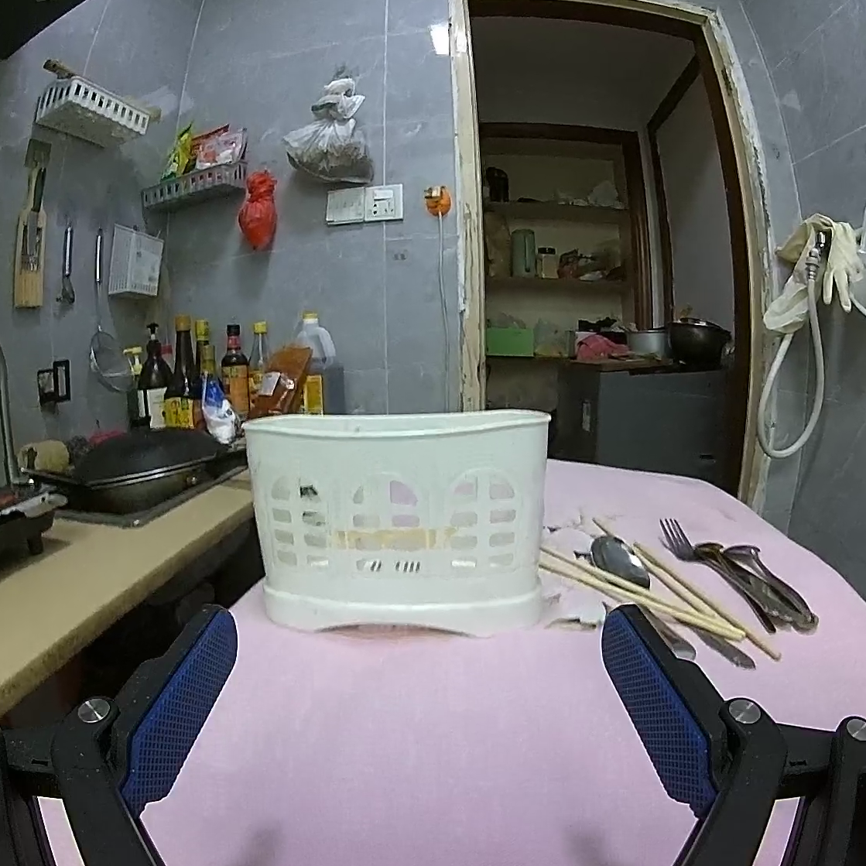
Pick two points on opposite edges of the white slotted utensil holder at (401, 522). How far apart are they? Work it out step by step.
Real span ≈ 17.9 cm
Edge pixels: (257, 527), (543, 522)
Apparent span = sqrt((543 - 257)^2 + (527 - 522)^2) = 286 px
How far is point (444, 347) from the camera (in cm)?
99.9
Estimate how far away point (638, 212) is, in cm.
182.9
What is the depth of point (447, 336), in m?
0.99
